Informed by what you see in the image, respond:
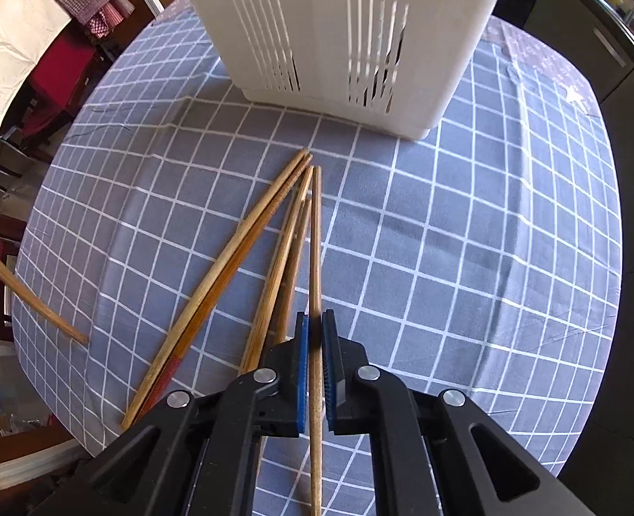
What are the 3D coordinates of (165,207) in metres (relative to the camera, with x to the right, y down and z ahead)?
(-0.103, -0.034, 0.165)

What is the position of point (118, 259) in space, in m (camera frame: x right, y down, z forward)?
(-0.145, 0.001, 0.163)

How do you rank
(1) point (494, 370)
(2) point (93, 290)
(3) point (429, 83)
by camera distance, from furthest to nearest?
(2) point (93, 290), (1) point (494, 370), (3) point (429, 83)

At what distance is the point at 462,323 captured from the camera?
0.138 m

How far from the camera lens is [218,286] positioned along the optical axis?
15.1cm

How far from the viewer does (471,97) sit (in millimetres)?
160

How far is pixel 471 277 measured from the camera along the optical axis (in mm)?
142

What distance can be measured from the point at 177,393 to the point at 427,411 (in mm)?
75

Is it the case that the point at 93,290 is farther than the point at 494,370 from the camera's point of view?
Yes

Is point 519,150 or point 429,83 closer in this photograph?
point 429,83

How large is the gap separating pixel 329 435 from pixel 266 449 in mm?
40

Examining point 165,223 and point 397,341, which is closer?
point 397,341

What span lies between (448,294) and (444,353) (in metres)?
0.034

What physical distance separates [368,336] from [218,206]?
0.117m

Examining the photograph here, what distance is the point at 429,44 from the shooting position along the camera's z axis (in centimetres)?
8.0

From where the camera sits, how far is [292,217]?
153 millimetres

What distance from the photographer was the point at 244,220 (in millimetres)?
155

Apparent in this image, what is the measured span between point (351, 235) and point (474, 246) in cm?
7.5

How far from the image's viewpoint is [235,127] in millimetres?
170

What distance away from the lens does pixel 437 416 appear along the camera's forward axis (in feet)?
0.211

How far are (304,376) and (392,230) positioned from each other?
0.320 feet

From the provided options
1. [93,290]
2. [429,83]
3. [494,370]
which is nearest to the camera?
[429,83]

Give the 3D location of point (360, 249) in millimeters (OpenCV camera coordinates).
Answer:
(24, -5, 150)
